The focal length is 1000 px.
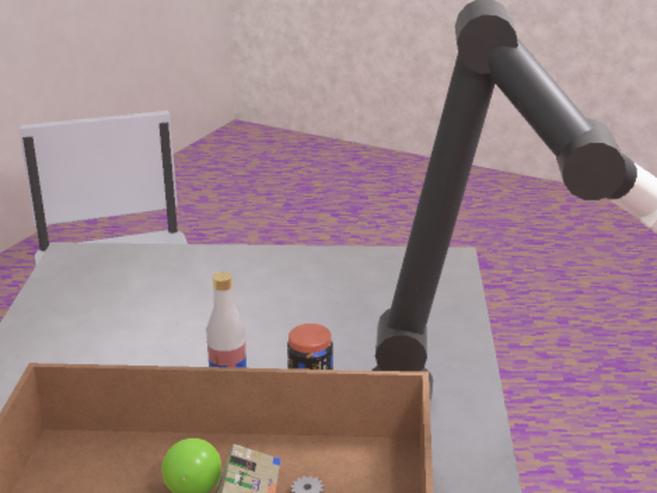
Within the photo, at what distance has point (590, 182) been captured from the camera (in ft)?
4.165

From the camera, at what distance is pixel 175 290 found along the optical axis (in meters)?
1.960

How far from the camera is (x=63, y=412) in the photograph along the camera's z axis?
1.562m

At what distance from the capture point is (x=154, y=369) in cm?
151.5

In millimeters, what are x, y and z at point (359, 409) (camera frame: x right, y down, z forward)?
(48, 248, 1525)

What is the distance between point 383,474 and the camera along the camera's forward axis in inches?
57.95

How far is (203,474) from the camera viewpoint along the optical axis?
138.5cm

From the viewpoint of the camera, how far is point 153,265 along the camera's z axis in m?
2.051

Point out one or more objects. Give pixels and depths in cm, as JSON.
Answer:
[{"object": "gear", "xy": [307, 492], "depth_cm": 141.5}]

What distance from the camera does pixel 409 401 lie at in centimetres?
151.2
